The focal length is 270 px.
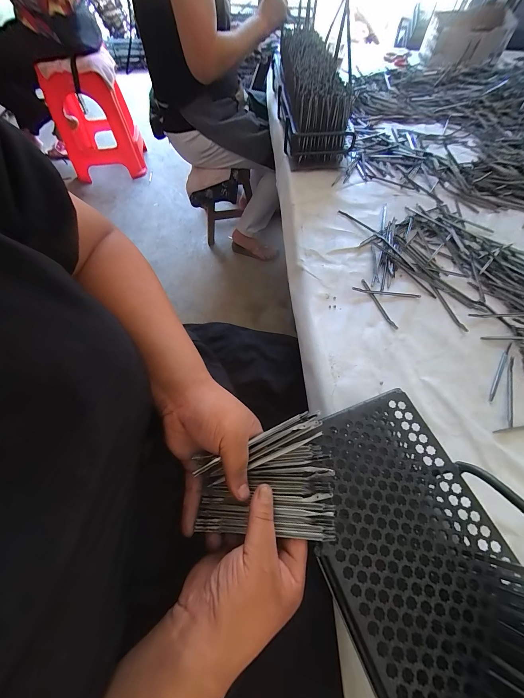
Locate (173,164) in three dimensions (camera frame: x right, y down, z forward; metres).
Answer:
(-0.504, -1.046, 1.518)

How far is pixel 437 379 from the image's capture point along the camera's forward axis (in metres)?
0.400

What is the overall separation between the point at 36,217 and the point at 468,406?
52.1 centimetres

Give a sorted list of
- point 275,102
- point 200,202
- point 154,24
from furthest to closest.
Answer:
1. point 200,202
2. point 275,102
3. point 154,24

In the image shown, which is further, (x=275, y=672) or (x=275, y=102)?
(x=275, y=102)

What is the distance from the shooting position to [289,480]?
24.3 cm

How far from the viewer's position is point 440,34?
93.3 cm

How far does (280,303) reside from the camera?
43.66 inches

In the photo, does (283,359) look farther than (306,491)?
Yes

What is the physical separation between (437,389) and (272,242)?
3.132ft

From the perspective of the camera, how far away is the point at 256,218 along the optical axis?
1.176m

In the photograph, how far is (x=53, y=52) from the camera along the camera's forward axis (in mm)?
1062

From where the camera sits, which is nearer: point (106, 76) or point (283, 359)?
point (283, 359)

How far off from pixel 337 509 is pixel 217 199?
1.122 meters

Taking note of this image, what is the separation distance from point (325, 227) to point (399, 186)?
0.782 ft

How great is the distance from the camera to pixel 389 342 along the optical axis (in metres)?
0.435

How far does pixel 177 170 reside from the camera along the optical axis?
58.03 inches

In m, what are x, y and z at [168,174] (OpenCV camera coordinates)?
(-0.511, -0.949, 1.459)

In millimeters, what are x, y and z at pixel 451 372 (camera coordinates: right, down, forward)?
(287, 35, 405)

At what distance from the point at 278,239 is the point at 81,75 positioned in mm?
1076

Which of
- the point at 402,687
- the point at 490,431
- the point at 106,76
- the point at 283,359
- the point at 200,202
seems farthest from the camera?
the point at 106,76

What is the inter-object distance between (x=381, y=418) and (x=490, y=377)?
25.1cm

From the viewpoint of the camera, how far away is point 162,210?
137.3 cm
